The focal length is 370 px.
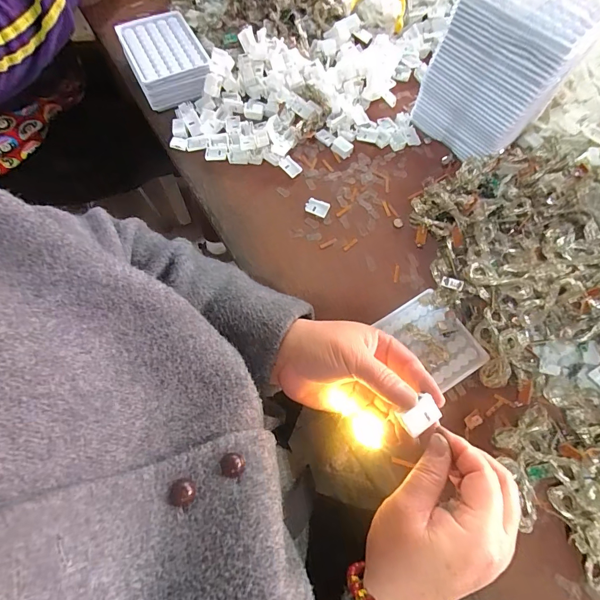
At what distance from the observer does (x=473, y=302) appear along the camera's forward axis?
0.41 meters

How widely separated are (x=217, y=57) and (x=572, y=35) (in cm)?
39.7

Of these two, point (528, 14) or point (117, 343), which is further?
point (528, 14)

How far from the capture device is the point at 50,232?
0.20m

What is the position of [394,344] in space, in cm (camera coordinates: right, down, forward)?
(7.6, 3.6, 29.7)

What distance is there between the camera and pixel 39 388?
0.613ft

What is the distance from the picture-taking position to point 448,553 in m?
0.21

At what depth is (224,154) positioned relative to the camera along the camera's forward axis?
0.48m

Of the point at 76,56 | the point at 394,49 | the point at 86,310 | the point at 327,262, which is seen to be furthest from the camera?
the point at 76,56

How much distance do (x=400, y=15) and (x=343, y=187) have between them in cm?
33.0

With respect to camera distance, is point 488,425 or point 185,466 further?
point 488,425

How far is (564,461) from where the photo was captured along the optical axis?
0.34 meters

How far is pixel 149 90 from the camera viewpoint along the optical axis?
1.570 feet

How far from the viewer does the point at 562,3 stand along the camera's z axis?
0.38 metres

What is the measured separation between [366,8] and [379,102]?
192 millimetres

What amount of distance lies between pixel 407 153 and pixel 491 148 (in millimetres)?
103

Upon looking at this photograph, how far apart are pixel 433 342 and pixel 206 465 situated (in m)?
0.25

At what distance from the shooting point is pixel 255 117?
50.4cm

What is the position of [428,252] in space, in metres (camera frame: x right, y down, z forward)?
(0.152, -0.057, 0.437)

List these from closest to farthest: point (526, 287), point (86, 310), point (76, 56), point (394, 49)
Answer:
1. point (86, 310)
2. point (526, 287)
3. point (394, 49)
4. point (76, 56)

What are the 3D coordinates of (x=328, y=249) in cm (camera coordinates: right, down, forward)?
(3.4, -6.0, 43.7)

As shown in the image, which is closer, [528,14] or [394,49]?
[528,14]

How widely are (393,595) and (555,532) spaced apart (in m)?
0.20
